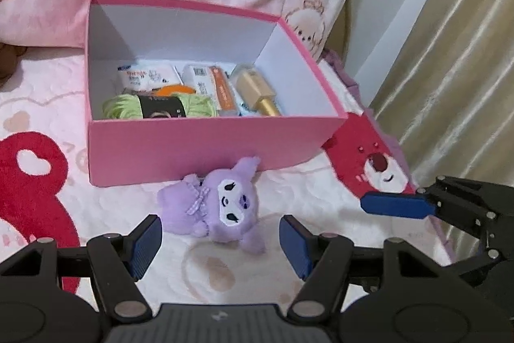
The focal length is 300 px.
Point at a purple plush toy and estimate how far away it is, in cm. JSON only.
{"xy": [217, 208], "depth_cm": 29.6}
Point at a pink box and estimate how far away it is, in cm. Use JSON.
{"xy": [129, 28], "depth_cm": 37.0}
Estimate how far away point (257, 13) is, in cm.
41.1
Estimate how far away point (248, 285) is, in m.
0.286
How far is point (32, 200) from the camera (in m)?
0.261
